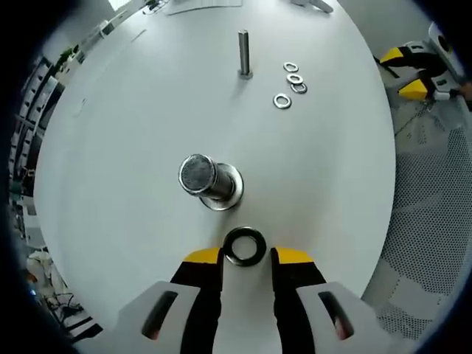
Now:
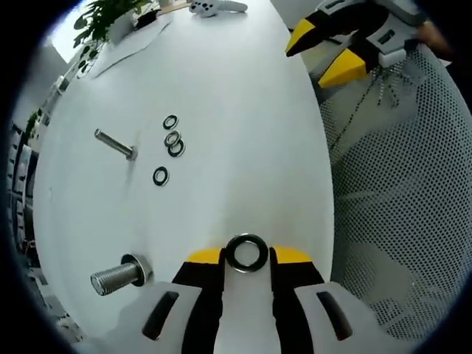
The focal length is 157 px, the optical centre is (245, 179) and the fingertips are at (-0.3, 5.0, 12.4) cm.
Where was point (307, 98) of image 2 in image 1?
[383, 100]
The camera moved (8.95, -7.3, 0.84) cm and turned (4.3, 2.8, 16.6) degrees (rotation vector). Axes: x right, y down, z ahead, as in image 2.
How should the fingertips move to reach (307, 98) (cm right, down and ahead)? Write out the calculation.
Match in image 1: (383, 100)
Lens distortion: too large to triangulate
Depth ≈ 15.4 cm
Right of the camera ≈ 7.2 cm
Down from the camera ≈ -9.5 cm
From the fingertips = (right, down, depth) − fingertips = (7.2, -9.5, 15.4) − (-0.3, 5.0, 12.4) = (7.5, -14.5, 3.0) cm
Would closing now pinch that exact spot? no
